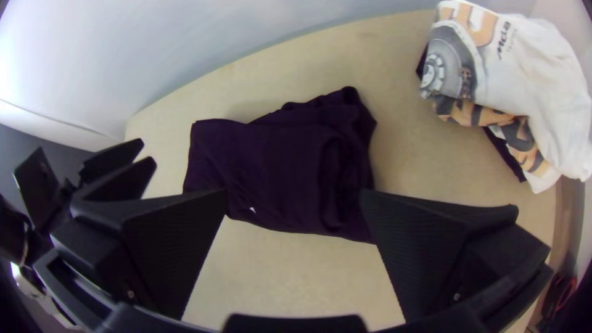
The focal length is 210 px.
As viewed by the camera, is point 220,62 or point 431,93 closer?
point 431,93

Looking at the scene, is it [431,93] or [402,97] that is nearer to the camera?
[431,93]

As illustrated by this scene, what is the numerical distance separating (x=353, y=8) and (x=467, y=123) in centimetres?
31.5

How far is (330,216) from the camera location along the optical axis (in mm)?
252

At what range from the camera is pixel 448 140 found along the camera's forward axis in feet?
0.79

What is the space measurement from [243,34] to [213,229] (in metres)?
0.43

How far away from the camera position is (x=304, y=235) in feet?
0.98

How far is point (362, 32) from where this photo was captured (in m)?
0.33

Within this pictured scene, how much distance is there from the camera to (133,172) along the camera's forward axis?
0.385 ft

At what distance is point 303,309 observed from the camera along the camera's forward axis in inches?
10.61

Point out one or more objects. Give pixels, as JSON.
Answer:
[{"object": "shirt", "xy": [278, 167]}]

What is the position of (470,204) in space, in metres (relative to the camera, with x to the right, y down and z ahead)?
(0.239, 0.087, 0.209)

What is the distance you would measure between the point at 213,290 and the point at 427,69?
54.0 centimetres

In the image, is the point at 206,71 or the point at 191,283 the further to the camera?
the point at 206,71

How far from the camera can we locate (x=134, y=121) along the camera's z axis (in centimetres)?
63.3

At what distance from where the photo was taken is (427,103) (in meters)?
0.26

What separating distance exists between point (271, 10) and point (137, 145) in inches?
13.31

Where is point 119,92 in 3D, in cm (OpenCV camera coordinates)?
(-57.1, -15.9, 49.4)
